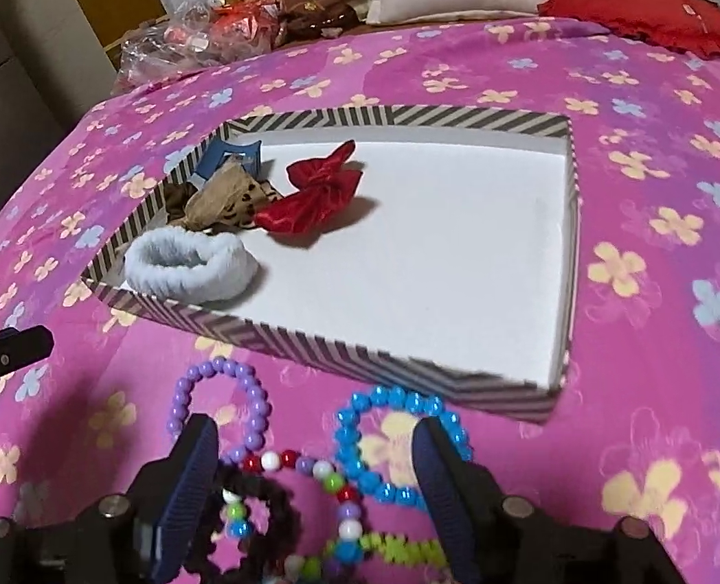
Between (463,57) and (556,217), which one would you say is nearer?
(556,217)

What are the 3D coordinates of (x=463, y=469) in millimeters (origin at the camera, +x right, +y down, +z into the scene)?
(25, 41, 91)

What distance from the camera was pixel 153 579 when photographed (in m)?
0.06

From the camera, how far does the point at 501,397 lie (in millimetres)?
163

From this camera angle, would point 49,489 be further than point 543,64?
No

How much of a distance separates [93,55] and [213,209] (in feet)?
5.05

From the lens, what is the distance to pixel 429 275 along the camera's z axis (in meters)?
0.24

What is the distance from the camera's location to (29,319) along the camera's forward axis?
0.33m

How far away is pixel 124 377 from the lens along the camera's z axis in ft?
0.81

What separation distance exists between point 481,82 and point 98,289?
428mm

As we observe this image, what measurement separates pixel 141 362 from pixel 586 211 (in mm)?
316

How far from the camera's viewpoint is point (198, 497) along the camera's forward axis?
0.09 metres

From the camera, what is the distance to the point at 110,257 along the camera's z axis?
29.8 cm

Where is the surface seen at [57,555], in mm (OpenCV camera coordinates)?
(-57, 51, 53)

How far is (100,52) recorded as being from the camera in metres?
1.18

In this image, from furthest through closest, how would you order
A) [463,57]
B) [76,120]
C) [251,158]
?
1. [76,120]
2. [463,57]
3. [251,158]

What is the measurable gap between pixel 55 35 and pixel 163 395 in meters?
1.78

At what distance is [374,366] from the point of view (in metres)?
0.18

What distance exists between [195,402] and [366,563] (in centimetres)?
13.3

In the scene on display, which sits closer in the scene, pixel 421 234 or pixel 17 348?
pixel 17 348

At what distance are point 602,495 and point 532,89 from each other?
15.31 inches

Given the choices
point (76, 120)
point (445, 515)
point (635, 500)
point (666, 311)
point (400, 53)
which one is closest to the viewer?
point (445, 515)

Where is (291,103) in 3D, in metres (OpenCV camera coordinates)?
(-0.074, -0.221, 0.450)
